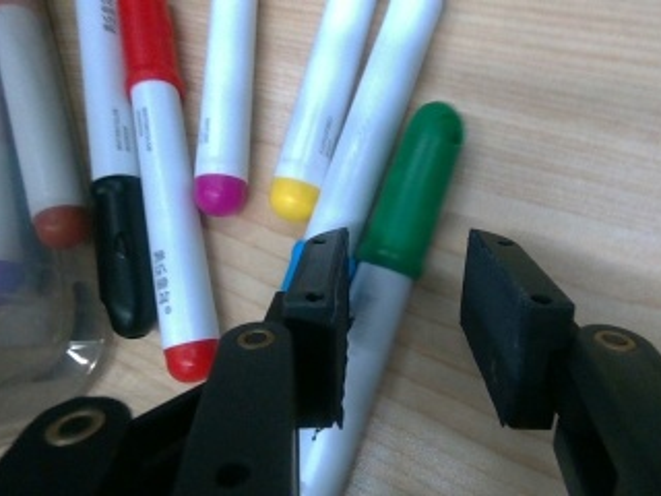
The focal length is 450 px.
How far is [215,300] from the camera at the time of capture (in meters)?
0.14

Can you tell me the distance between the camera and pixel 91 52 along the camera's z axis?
0.15 metres

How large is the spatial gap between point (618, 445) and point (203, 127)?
0.412 feet

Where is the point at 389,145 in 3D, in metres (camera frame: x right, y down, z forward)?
(0.016, -0.028, 0.123)

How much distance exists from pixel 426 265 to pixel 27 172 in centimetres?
12.4

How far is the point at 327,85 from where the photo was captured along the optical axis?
12.7cm

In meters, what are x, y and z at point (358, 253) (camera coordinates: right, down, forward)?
(0.008, 0.001, 0.118)

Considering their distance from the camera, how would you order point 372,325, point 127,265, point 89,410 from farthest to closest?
point 127,265 → point 372,325 → point 89,410

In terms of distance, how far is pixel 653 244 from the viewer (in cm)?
10.8

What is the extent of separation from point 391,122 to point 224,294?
7.0cm

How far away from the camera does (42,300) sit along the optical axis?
0.14 meters

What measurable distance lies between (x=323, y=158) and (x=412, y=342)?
0.182ft

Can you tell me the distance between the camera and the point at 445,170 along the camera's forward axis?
116 mm

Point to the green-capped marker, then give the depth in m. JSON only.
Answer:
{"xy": [401, 203], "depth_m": 0.114}

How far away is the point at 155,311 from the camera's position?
131mm

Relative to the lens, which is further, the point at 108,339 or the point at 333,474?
the point at 108,339

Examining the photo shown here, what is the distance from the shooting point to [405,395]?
4.62 inches
